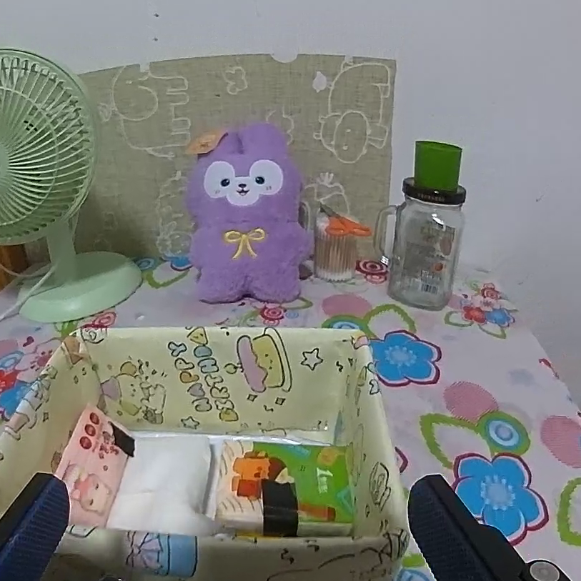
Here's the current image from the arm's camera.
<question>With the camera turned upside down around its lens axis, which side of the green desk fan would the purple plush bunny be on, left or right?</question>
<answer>Left</answer>
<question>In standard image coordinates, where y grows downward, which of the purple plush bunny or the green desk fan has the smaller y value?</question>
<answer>The green desk fan</answer>
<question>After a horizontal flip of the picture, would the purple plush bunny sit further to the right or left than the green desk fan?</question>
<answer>Left</answer>
